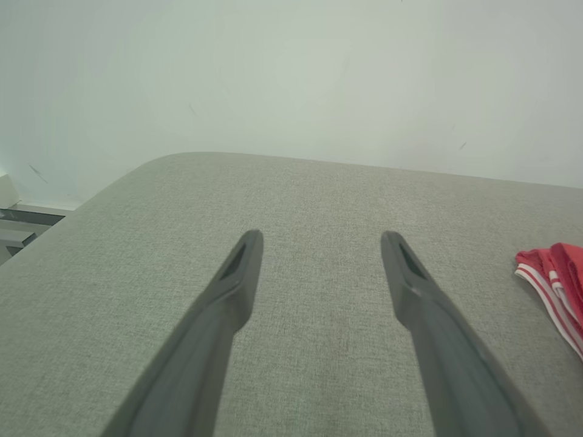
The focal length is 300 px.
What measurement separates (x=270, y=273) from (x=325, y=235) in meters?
0.071

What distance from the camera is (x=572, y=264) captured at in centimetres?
21.0

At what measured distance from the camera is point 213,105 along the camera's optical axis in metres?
0.643

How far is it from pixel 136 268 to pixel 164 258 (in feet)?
0.079

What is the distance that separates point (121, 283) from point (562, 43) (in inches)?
30.66

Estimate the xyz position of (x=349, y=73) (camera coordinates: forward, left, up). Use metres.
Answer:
(0.577, -0.115, 0.286)

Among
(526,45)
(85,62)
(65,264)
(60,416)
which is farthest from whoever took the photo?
(85,62)

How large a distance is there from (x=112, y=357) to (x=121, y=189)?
26.7cm

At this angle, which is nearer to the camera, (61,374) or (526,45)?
(61,374)

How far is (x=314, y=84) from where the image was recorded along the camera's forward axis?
59.6 centimetres

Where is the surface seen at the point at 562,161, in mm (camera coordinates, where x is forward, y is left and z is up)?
(586, -590, 127)

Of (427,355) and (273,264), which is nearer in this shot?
(427,355)

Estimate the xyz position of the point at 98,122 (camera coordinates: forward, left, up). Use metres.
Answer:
(0.696, 0.440, 0.219)

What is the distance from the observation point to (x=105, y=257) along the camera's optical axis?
0.277 metres

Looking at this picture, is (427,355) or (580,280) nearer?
(427,355)

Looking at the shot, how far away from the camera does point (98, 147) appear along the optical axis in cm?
72.8

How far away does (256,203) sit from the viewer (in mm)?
341

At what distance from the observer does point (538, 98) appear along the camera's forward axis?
0.540 m

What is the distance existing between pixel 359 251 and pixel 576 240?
0.245 m

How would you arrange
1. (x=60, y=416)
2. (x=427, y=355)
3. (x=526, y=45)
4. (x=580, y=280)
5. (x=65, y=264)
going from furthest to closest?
(x=526, y=45) → (x=65, y=264) → (x=580, y=280) → (x=60, y=416) → (x=427, y=355)

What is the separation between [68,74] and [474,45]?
2.714 ft

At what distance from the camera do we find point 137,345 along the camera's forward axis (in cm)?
20.2

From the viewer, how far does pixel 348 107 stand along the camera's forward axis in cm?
60.8
